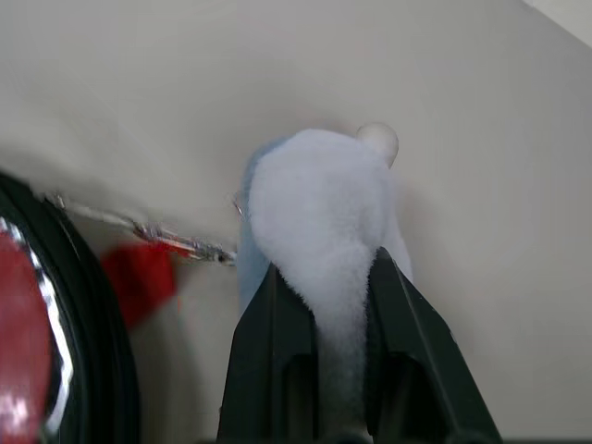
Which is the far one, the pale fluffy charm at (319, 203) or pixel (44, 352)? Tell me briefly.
The farther one is pixel (44, 352).
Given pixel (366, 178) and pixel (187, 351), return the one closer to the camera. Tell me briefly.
Pixel (366, 178), I think.
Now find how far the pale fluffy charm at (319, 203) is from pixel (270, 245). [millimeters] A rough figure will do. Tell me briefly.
My estimate is 13 millimeters.
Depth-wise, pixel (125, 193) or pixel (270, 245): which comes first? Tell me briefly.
That's pixel (270, 245).
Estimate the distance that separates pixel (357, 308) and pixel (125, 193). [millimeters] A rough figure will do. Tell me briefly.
It comes to 122 millimeters.
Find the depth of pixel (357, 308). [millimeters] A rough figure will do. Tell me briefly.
The camera is 65 millimeters from pixel (357, 308).
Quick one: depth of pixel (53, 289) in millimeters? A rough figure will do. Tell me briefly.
Close to 105 millimeters.
